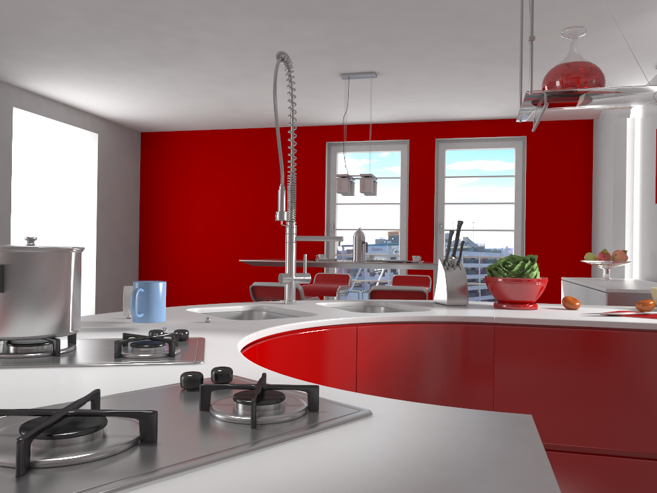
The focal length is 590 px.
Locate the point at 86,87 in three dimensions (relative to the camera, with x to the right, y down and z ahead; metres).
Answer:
(-2.30, -1.51, 5.57)

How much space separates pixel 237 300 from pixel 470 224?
9.80 ft

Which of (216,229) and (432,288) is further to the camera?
(216,229)

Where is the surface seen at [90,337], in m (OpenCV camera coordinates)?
(-0.54, 0.21, 1.32)

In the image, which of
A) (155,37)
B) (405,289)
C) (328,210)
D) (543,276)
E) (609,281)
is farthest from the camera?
(328,210)

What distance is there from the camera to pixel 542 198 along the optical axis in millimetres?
6498

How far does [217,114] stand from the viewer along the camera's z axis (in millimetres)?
6580

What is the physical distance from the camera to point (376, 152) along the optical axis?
707 cm

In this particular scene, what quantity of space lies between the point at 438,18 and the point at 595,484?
2975 millimetres

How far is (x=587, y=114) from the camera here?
227 centimetres

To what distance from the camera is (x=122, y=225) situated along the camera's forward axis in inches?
287

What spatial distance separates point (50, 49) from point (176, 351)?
4.25 m

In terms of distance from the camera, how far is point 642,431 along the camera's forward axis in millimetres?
1787

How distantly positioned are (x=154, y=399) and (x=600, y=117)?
213 centimetres

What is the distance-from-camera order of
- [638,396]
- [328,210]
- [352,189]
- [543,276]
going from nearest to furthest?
1. [638,396]
2. [352,189]
3. [543,276]
4. [328,210]

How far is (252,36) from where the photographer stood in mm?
4182

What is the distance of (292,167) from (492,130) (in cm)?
493

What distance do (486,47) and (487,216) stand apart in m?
2.75

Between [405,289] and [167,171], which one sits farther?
[167,171]

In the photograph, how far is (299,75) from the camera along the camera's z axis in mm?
5092

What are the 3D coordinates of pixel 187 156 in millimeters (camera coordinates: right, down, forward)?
(-1805, -1152, 7517)

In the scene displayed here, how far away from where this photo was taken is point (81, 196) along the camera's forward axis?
684 cm

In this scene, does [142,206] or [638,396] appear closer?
[638,396]
